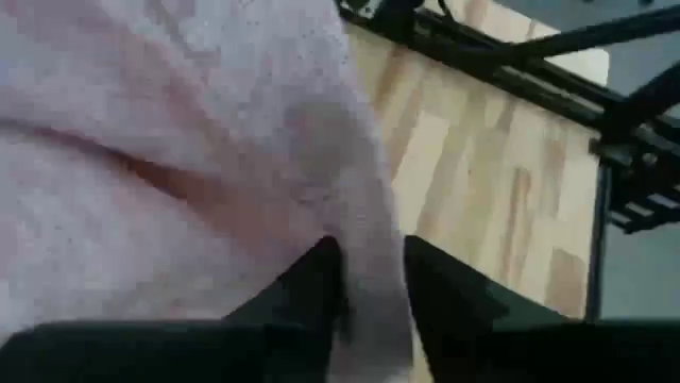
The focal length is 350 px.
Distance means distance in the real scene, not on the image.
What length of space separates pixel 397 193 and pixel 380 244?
34.8cm

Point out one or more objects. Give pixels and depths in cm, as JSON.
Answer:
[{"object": "pink shirt", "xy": [366, 245], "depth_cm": 9.5}]

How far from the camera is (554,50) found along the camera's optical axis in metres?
0.455

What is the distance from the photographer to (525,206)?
1.520 ft

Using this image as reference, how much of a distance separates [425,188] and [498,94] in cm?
21.8

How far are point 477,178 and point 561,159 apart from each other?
0.149 m

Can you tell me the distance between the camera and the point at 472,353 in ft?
0.208

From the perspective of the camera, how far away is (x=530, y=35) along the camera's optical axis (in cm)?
58.5

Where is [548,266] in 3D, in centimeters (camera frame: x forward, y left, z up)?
(43.6, -26.4, -9.2)

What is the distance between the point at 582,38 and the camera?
0.429 metres

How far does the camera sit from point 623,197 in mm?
612

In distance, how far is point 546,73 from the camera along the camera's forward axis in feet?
1.734

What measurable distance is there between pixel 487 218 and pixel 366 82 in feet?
0.827

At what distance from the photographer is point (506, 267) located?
0.426 meters

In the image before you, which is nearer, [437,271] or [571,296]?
[437,271]

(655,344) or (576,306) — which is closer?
(655,344)

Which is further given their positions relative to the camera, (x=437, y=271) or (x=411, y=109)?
(x=411, y=109)

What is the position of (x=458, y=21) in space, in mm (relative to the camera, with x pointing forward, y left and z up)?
(557, -189, 282)
